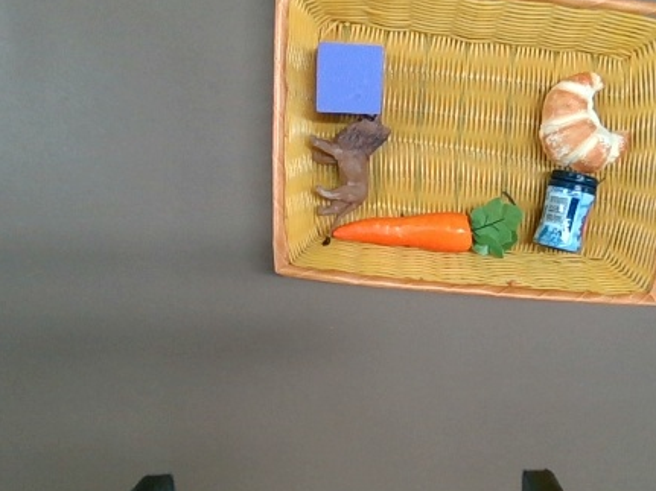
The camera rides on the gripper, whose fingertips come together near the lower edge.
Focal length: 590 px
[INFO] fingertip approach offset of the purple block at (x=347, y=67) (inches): 15.6
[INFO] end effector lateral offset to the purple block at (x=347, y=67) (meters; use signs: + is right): -0.024
